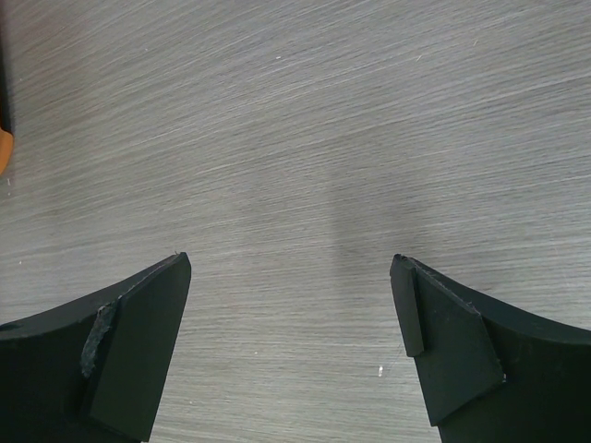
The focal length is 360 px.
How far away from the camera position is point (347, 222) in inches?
11.45

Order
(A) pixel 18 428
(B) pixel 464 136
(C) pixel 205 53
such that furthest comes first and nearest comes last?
1. (C) pixel 205 53
2. (B) pixel 464 136
3. (A) pixel 18 428

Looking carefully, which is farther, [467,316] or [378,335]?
[378,335]

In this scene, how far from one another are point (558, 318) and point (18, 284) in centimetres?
59.6

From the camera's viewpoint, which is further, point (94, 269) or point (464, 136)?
point (94, 269)

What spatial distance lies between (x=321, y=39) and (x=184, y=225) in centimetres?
21.7

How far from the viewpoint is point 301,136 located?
31.3cm

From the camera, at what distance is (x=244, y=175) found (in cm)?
33.6

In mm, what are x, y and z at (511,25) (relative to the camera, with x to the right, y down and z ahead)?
(149, -136, 249)

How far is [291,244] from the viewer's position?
0.31 meters

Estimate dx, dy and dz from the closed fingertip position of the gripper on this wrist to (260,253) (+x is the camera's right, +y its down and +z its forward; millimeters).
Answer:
(-29, 11, 174)

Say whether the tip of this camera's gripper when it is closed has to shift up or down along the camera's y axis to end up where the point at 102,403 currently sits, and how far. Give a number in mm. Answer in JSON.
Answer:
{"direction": "down", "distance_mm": 25}

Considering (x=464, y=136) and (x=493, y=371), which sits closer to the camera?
(x=493, y=371)

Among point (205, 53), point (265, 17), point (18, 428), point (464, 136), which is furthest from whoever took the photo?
point (205, 53)

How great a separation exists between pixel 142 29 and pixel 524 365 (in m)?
0.47

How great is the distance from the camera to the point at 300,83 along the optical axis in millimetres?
316

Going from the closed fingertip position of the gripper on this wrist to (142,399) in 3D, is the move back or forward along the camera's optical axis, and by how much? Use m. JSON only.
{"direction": "back", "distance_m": 0.044}

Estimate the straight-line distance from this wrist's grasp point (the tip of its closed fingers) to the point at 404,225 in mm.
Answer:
149

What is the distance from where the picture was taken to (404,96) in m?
0.28

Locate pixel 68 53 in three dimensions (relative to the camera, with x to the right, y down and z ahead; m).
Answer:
(-0.295, -0.217, 0.462)

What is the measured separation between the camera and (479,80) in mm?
255

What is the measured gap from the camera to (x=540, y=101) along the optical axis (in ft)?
0.78

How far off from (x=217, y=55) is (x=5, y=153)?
0.37 m

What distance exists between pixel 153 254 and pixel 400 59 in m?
0.30

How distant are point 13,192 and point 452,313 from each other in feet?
1.96

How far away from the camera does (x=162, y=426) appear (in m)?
0.36

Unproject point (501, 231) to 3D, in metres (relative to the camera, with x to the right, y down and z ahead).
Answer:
(0.139, 0.007, 0.244)
